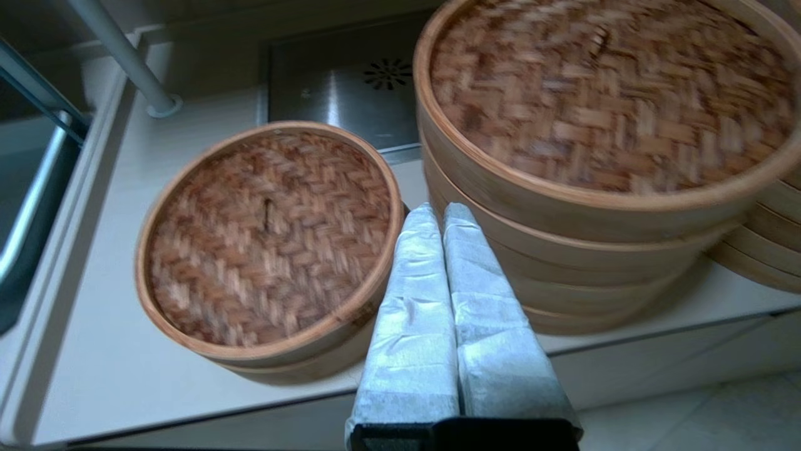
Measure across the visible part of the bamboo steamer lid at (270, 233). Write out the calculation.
True size ≈ 26.0 cm
Opposite edges: (233, 367), (302, 122)
Size in pixels = √((302 - 233)² + (367 - 122)²) = 255 px
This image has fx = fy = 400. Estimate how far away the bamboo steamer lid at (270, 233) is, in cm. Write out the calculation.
Distance = focal length · true size / size in pixels = 400 · 26.0 / 255 = 40.8 cm
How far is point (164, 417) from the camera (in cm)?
39.6
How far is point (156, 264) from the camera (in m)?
0.404
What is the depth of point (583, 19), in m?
0.316
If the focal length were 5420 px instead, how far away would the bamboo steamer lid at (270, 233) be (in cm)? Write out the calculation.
Distance = focal length · true size / size in pixels = 5420 · 26.0 / 255 = 552.6 cm
